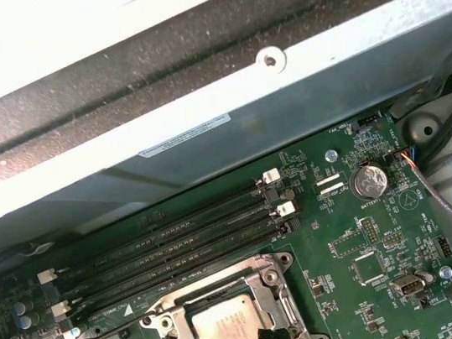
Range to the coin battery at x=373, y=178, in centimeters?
19.8 centimeters
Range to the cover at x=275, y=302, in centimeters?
19.8 centimeters
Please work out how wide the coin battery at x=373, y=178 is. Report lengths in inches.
0.8 inches
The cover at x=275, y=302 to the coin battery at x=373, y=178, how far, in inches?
3.7 inches
